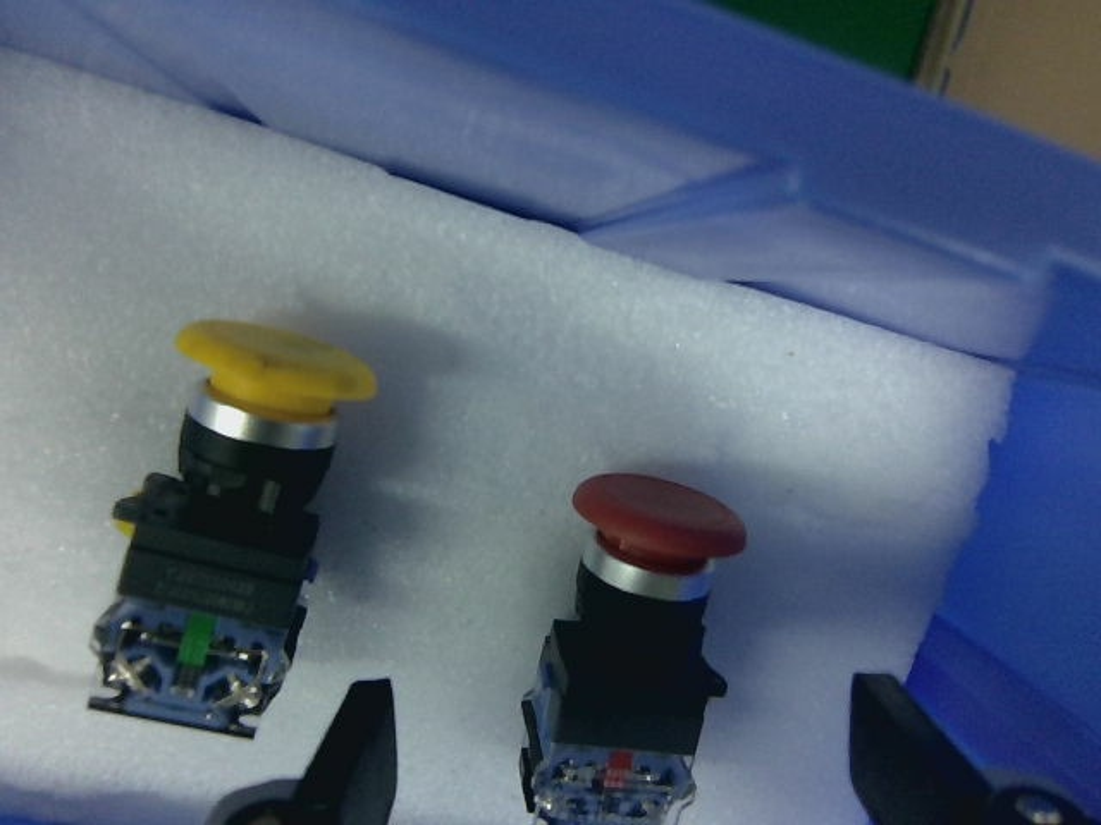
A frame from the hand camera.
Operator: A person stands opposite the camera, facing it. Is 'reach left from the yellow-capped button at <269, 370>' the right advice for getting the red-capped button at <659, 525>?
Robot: yes
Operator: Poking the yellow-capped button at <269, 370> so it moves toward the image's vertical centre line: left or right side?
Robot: left
